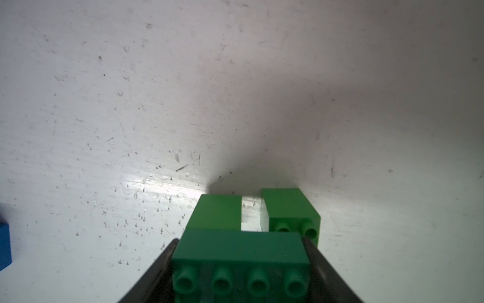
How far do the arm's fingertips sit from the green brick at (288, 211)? 1.3 inches
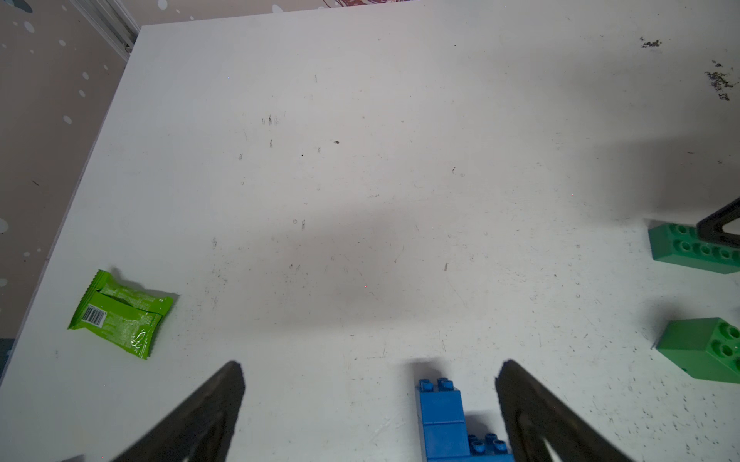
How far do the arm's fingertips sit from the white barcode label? 11.9 inches
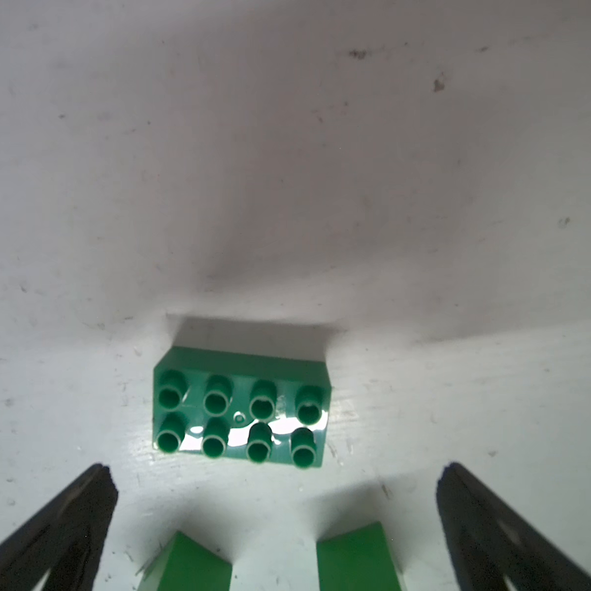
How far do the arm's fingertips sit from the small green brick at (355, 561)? 3.1 inches
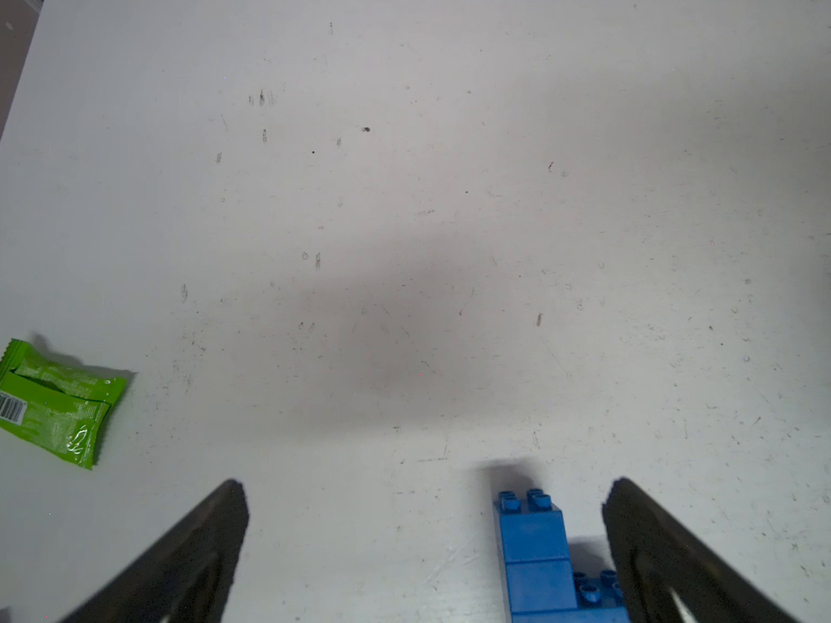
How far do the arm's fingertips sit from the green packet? 10.8 inches
